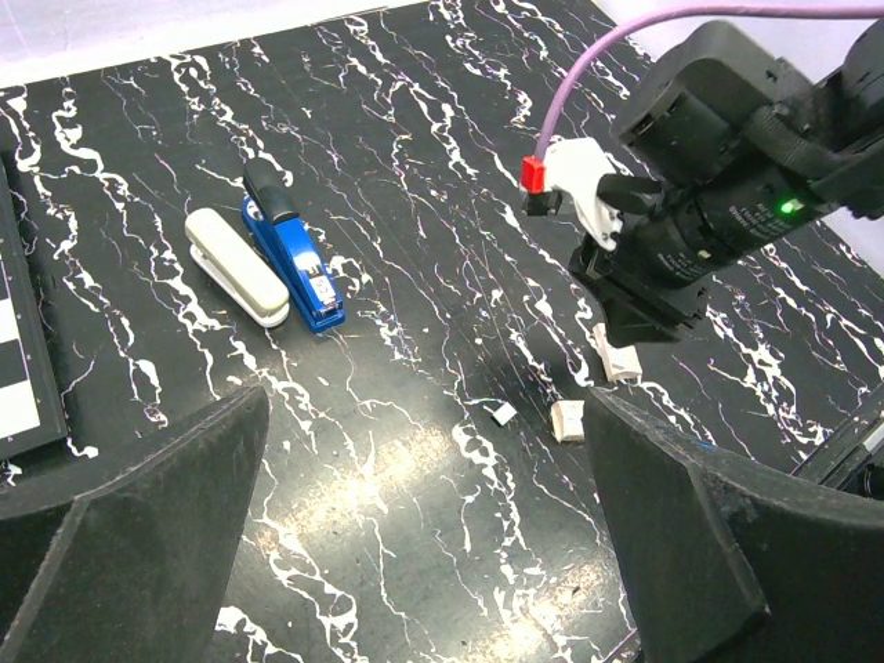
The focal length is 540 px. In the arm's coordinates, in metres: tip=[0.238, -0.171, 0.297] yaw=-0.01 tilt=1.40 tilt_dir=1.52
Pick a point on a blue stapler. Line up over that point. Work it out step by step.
Blue stapler: pixel (271, 217)
Going straight down, the gripper lands at: (341, 549)
Gap right in the image ≈ -0.082 m
Gap up in the image ≈ 0.247 m
Image right, in the arm's axes = (cos(yaw), sin(yaw)) = (cos(-0.01), sin(-0.01)) = (1.000, -0.010)
Image up, in the arm's axes = (-sin(yaw), cos(yaw)) = (0.010, 1.000)
Move = gap right × image right + gap up × image up = -0.082 × (1.000, -0.010) + 0.247 × (0.010, 1.000) = (-0.080, 0.248) m
Target = tip + move = (0.238, -0.171) + (-0.080, 0.248) = (0.158, 0.077) m
Distance to move = √((-0.080)² + 0.248²) = 0.261 m
Lined up before the move (within 0.02 m)? 0.261 ≥ 0.02, so no
